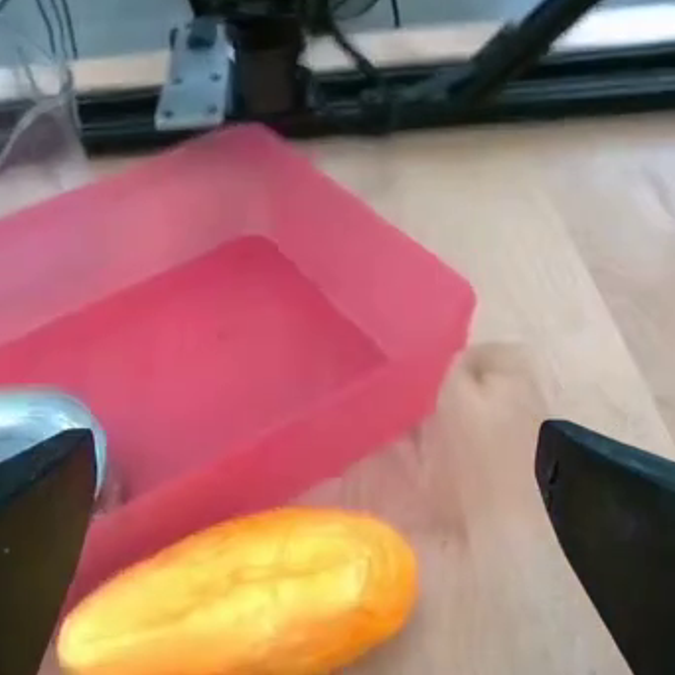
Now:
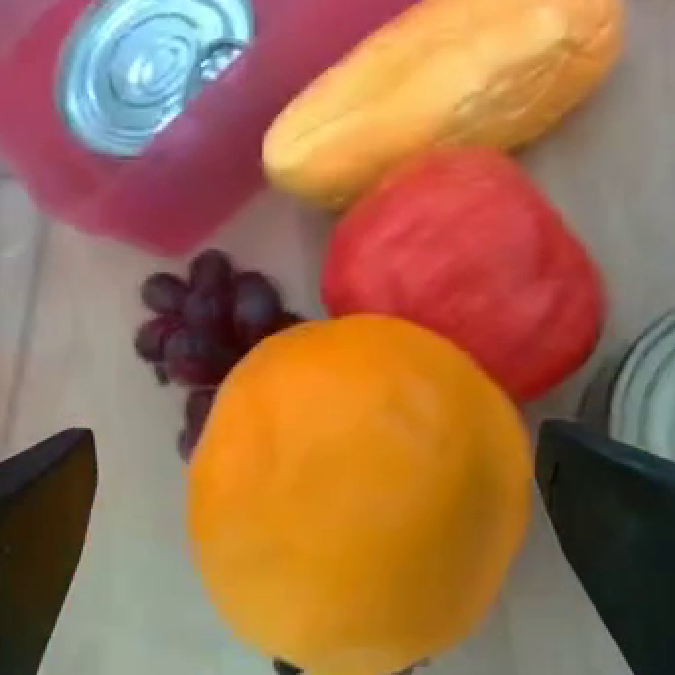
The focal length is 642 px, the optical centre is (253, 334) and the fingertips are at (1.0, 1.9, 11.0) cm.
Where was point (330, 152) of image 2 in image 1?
[121, 666]
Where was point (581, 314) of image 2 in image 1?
out of view
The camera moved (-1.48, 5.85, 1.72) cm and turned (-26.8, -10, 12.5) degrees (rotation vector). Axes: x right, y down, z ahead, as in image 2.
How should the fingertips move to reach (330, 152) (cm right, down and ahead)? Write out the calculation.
In image 1: (121, 666)
Lens distortion: small
Corrected for the turn = (121, 666) rotated by (26.8, 10, -12.5) degrees = (279, 346)
Shift in y = 346 − 152 = 194 px
Pixels from centre = 346 − 334 = 12 px
Depth = (focal length × move down − pixels from centre × move ahead) ÷ shift = (642 × 5.85 − 12 × 1.72) ÷ 194 = (3755.7 − 20.64) ÷ 194 = 3735.06 ÷ 194 = 19.3 cm
Right of the camera = (x − centre x) × depth ÷ focal length = (330 − 253) × 19.3 ÷ 642 = 2.3 cm
Down from the camera = (y − centre y) × depth ÷ focal length = (152 − 334) × 19.3 ÷ 642 = -5.5 cm
From the fingertips = (right, down, depth) − fingertips = (2.3, -5.5, 19.3) − (1.0, 1.9, 11.0) = (1.3, -7.4, 8.3) cm
If I closed now, would that point be between the fingertips? no
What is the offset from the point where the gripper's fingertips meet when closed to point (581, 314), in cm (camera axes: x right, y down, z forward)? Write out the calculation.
In image 1: out of view, so can't triangulate
Depth by eye ≈ 15.2 cm
Right of the camera = (x − centre x) × depth ÷ focal length = (581 − 253) × 15.2 ÷ 642 = 7.8 cm
Down from the camera = (y − centre y) × depth ÷ focal length = (314 − 334) × 15.2 ÷ 642 = -0.5 cm
From the fingertips = (right, down, depth) − fingertips = (7.8, -0.5, 15.2) − (1.0, 1.9, 11.0) = (6.8, -2.4, 4.2) cm
If I closed now, would that point be between the fingertips? no
